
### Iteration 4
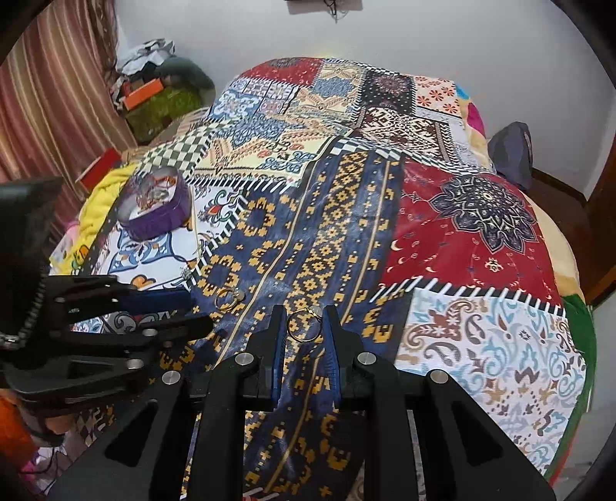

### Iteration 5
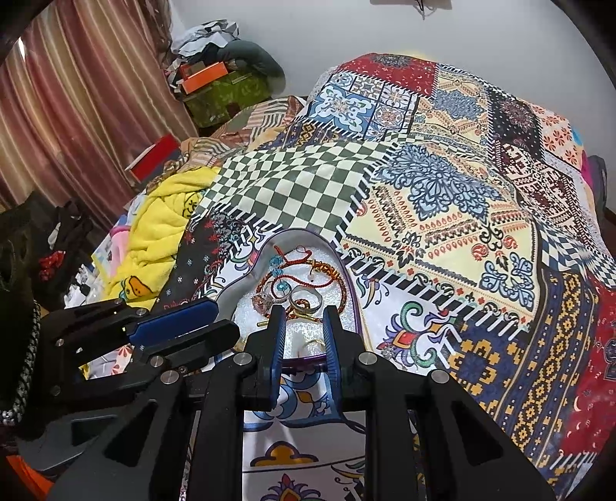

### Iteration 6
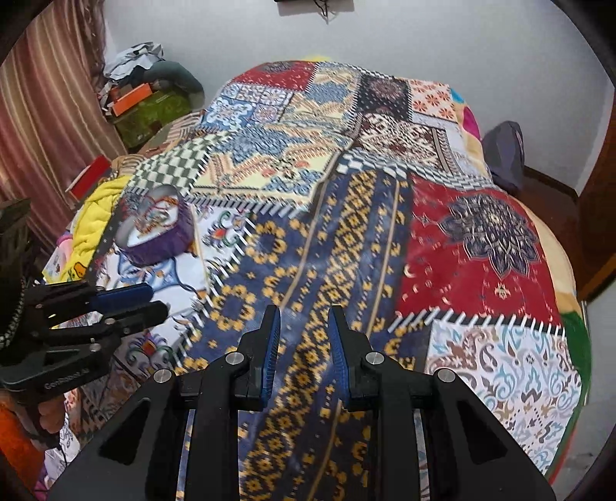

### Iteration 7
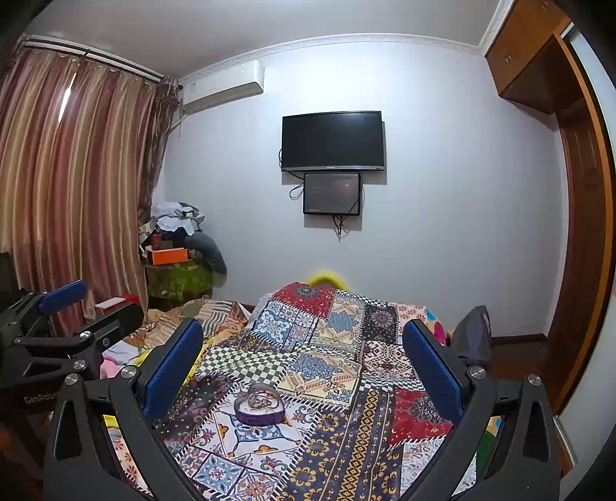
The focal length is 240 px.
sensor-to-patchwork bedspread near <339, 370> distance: 53.3 centimeters.
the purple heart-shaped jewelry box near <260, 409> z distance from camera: 39.4 centimeters.
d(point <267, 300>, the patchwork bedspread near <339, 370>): 51.1 centimeters.
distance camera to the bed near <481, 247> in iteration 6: 15.0 centimeters.
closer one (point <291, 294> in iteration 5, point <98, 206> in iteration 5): Point <291, 294> in iteration 5.
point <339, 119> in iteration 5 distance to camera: 39.9 centimeters.
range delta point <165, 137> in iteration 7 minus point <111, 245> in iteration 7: 47.6 centimeters.
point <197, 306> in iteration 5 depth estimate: 13.1 centimeters.
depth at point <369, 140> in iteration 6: 43.4 centimeters.
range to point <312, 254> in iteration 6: 21.4 centimeters.
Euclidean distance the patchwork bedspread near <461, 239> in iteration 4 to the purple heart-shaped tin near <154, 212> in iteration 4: 28.3 centimeters.
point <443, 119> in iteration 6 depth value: 45.0 centimeters.
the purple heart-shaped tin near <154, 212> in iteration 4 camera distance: 21.6 centimeters.
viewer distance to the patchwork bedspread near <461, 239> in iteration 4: 14.1 centimeters.
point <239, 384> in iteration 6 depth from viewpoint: 6.7 centimeters.
